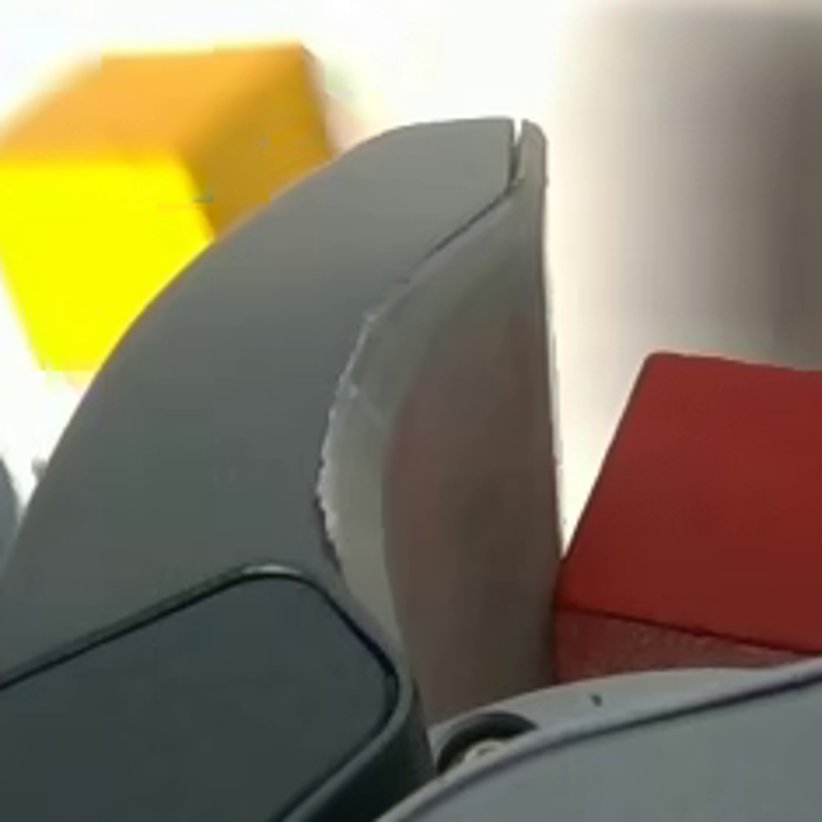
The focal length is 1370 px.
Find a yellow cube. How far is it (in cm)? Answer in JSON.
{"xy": [124, 169], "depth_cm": 19.1}
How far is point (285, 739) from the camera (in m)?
0.066
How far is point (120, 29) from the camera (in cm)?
22.9
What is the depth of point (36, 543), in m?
0.078
